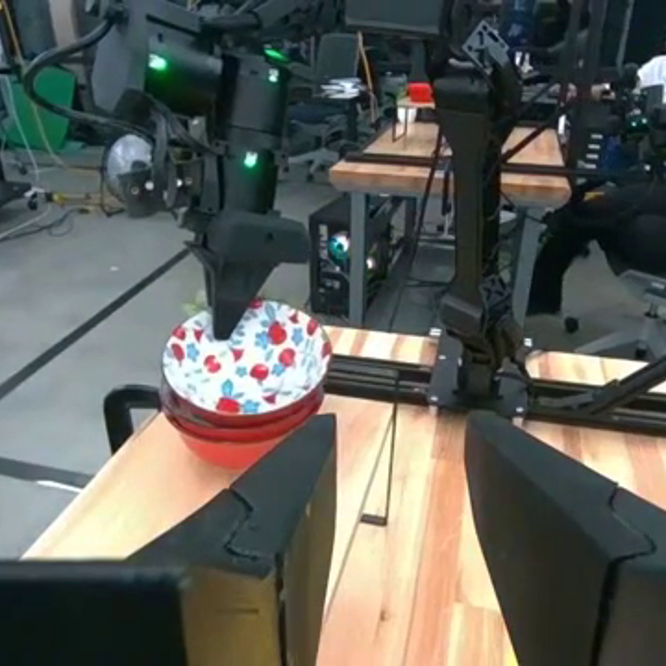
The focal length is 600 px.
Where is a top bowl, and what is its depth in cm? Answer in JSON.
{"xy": [250, 372], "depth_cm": 47.3}
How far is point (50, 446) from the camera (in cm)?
198.3
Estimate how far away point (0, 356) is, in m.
2.495
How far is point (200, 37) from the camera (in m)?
0.383
